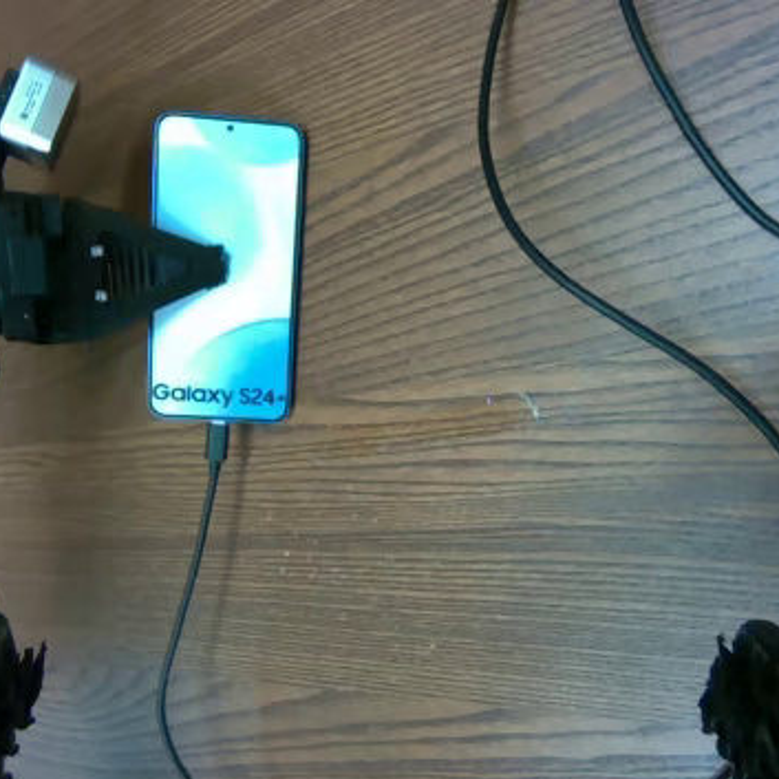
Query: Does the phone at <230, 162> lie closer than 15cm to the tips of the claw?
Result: no
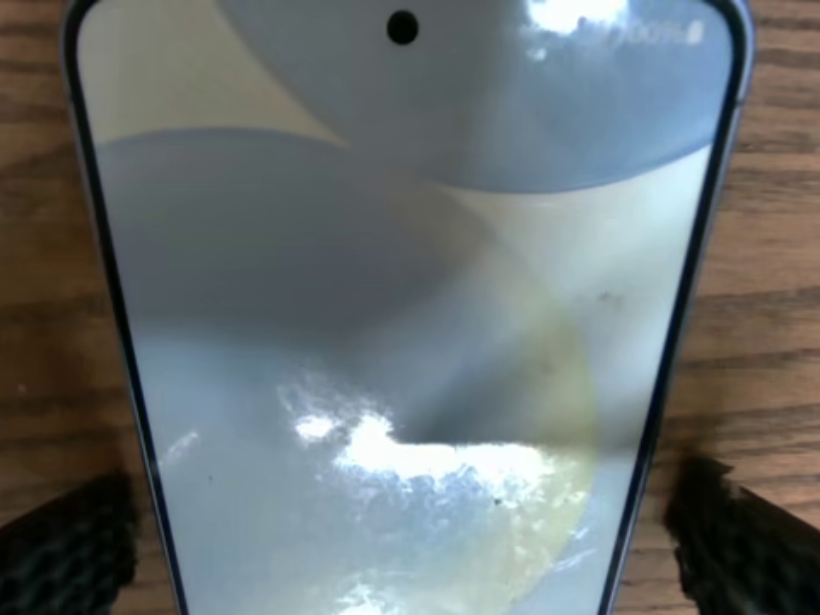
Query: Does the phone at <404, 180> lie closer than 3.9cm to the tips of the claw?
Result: no
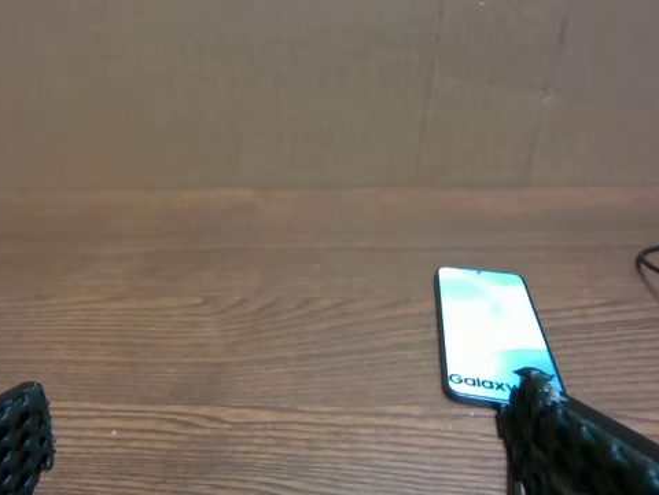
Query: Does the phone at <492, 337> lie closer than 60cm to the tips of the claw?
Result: yes
